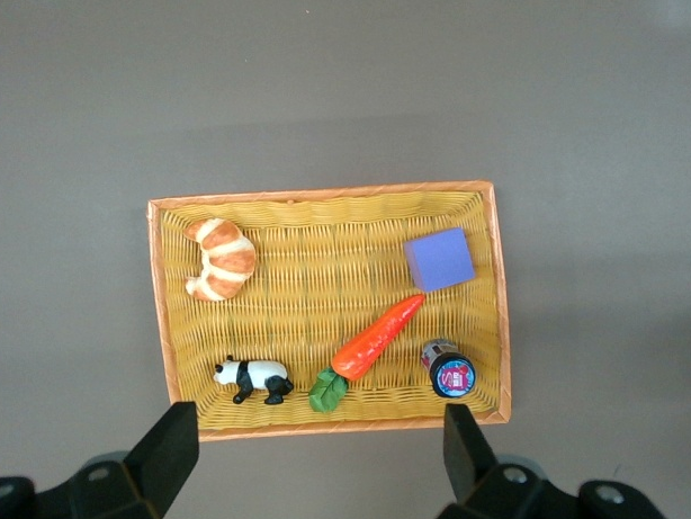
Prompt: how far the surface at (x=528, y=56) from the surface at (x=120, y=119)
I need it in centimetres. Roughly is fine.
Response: 52 cm.

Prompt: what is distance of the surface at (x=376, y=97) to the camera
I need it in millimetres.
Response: 552 mm.

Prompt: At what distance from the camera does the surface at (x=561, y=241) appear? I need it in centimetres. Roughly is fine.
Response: 56 cm.

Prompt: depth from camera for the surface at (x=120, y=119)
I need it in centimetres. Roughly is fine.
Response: 55 cm.

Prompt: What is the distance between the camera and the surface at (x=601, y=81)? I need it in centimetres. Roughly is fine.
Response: 55 cm.

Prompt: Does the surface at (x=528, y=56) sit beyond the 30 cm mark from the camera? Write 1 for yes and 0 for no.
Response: 1

